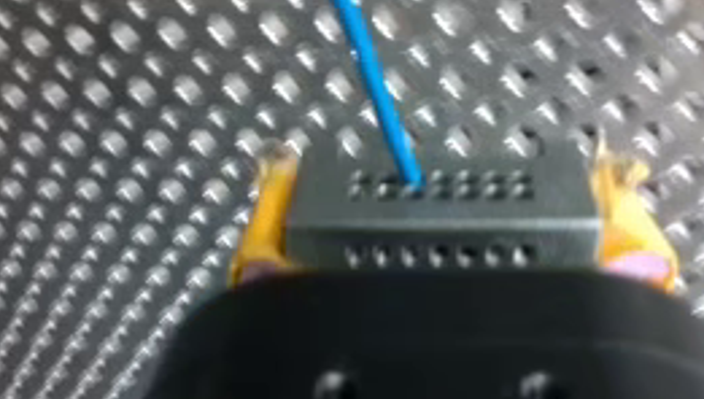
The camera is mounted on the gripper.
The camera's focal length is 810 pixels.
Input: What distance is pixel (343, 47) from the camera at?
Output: Around 26.7 cm.
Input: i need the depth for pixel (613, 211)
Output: I'd estimate 12.7 cm.
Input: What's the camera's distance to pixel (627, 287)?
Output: Estimated at 8.7 cm.
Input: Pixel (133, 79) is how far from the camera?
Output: It's about 30.5 cm away.
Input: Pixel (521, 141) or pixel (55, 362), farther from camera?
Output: The farther one is pixel (55, 362).
